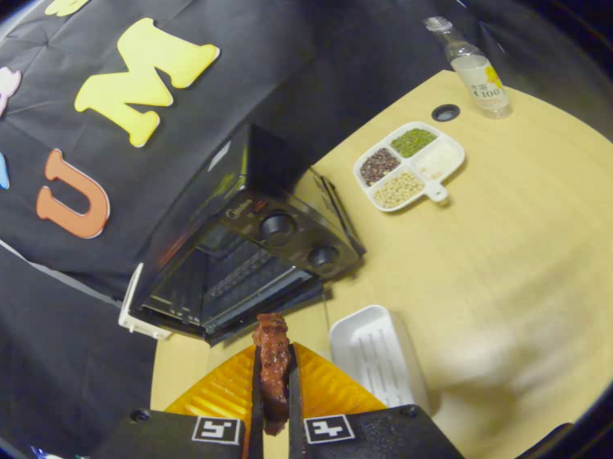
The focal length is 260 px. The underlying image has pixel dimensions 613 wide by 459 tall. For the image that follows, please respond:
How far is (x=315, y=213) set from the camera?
27.2cm

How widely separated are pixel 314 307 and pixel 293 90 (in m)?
0.525

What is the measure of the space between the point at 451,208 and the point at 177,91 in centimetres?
61.9

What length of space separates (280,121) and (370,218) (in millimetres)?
364

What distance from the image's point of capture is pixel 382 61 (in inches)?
19.40

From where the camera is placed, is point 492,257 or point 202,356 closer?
point 492,257

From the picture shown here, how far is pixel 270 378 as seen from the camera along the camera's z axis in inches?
3.72

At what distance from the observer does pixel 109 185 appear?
0.577m

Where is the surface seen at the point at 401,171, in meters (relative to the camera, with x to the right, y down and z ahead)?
(0.142, -0.099, 0.361)

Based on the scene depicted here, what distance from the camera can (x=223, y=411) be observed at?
0.065 metres

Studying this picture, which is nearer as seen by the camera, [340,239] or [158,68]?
[340,239]

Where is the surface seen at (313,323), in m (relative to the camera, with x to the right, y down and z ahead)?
(0.012, 0.147, 0.338)

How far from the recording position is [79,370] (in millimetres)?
509

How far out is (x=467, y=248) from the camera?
25.2 cm

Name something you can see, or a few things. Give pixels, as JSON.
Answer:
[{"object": "light wooden table", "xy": [520, 272]}]

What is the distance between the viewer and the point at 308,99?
544 millimetres

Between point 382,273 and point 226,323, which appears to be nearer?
point 382,273

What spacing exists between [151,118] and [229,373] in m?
0.667
